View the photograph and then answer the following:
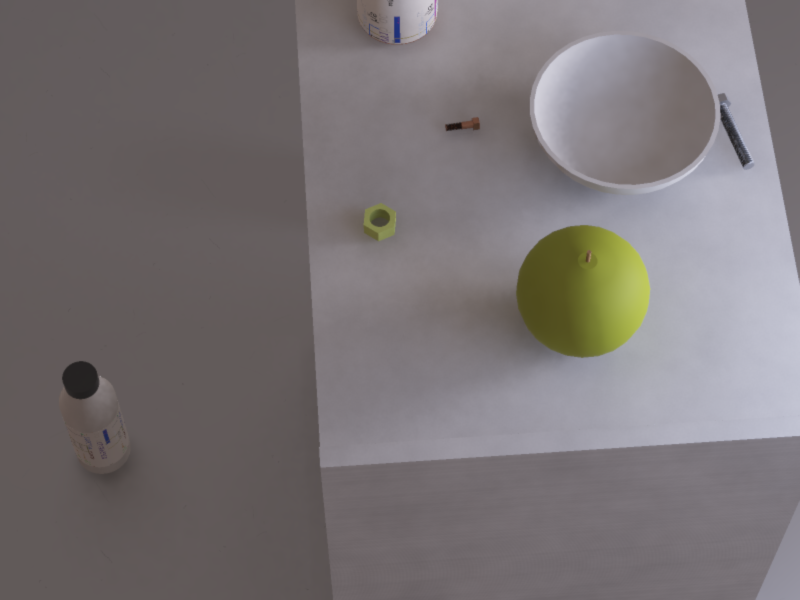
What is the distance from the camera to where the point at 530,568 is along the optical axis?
1326 millimetres

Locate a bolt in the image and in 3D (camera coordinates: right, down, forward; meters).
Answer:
(734,133), at (0.213, -0.106, 1.257)

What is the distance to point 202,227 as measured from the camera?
1.920 metres

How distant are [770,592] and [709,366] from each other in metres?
0.608

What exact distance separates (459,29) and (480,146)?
0.306 feet

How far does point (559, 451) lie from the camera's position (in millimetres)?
1160

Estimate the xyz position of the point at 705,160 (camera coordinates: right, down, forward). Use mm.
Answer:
(195, -89, 1258)

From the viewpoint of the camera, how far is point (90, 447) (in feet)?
5.722

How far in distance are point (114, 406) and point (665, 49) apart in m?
0.666

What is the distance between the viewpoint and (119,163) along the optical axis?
6.415ft

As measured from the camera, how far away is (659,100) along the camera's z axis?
1.272 metres

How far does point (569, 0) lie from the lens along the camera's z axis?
1.319 m

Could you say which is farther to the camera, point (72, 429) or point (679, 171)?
point (72, 429)

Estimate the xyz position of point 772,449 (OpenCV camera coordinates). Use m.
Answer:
(0.223, 0.089, 1.180)

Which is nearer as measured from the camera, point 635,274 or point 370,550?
point 635,274

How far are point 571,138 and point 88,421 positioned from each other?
0.616m

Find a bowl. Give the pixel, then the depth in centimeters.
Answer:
(624, 112), 127.1 centimeters

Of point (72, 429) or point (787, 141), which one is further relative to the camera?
point (787, 141)

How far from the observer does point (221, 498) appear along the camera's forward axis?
1783mm
